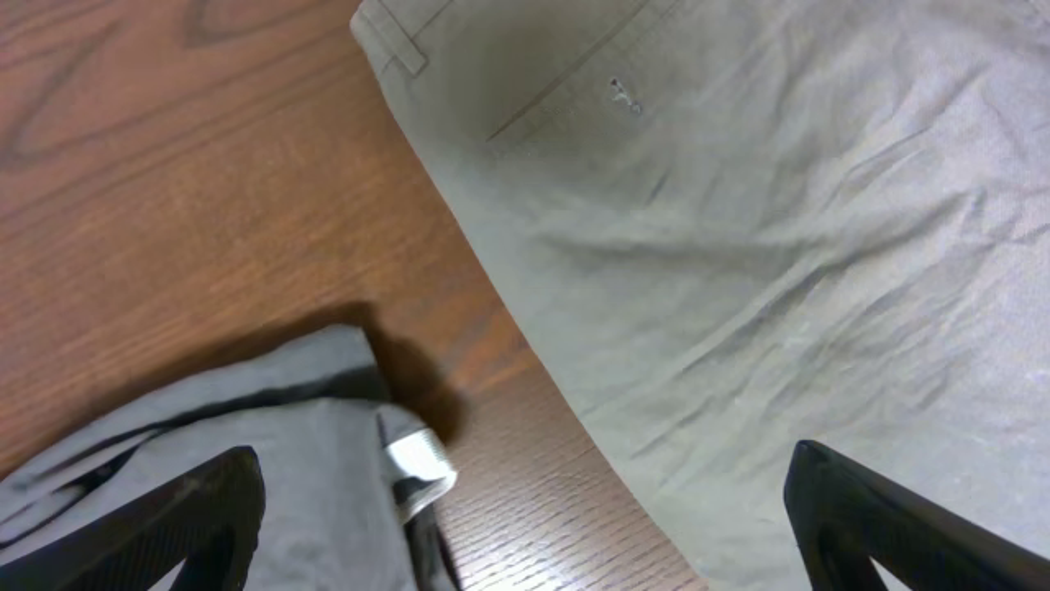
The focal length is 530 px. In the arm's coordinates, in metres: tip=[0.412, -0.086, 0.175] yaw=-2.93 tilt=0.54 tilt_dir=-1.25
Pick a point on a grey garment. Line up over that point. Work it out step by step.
Grey garment: pixel (742, 173)
Going straight down, the gripper lands at: (543, 398)
Gap right in the image ≈ 0.094 m
Gap up in the image ≈ 0.109 m
Image right, in the arm's axes = (cos(yaw), sin(yaw)) = (cos(-2.93), sin(-2.93)) = (-0.978, -0.210)
Image up, in the arm's axes = (-sin(yaw), cos(yaw)) = (0.210, -0.978)
Move = gap right * image right + gap up * image up = 0.094 * (-0.978, -0.210) + 0.109 * (0.210, -0.978) = (-0.069, -0.126) m
Target = tip + move = (0.412, -0.086) + (-0.069, -0.126) = (0.343, -0.212) m
Length of the move = sqrt((-0.069)^2 + (-0.126)^2) = 0.144 m
Lined up already (within 0.02 m)? 0.144 >= 0.02, so no
